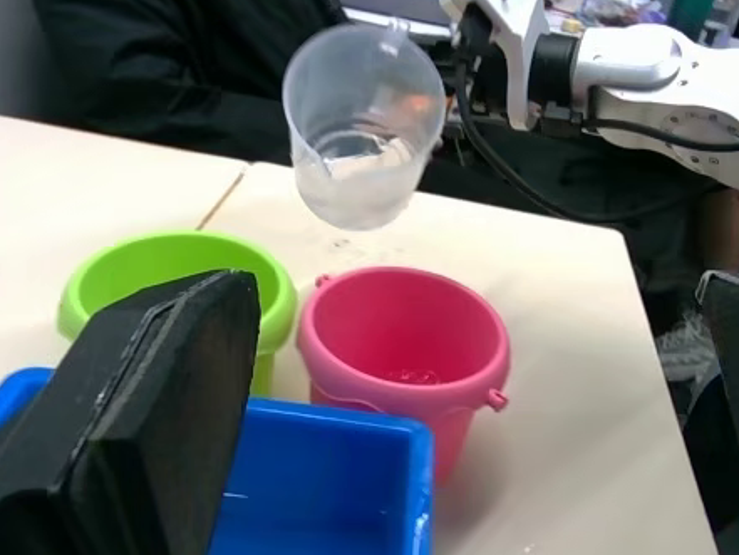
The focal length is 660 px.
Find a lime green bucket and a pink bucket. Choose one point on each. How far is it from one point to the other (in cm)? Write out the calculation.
Lime green bucket: at (146, 260), depth ≈ 37.3 cm
Pink bucket: at (399, 342), depth ≈ 39.7 cm
Gap in the image plane ≈ 15.0 cm
Depth gap = 39.7 - 37.3 = 2.4 cm
Total distance = √(gap in the image plane² + depth gap²) = √(15.0² + 2.4²) = 15.2 cm
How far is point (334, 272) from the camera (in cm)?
52.2
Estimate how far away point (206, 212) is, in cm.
59.8
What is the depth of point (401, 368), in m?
0.404
